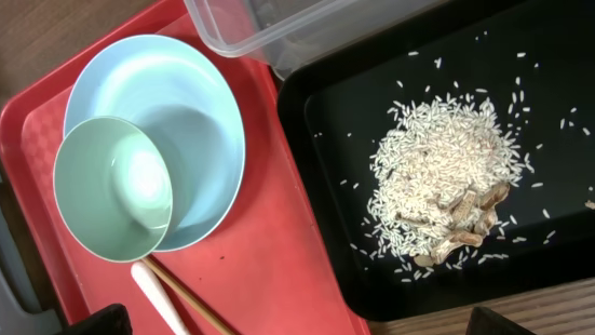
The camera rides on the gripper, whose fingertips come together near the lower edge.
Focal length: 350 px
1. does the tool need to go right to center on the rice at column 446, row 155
Yep.
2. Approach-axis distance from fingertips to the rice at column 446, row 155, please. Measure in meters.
0.167 meters.
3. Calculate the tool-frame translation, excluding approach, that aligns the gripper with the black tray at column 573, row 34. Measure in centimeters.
17.8 centimeters to the right; 7.2 centimeters up.
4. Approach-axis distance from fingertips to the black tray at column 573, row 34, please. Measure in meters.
0.177 meters.
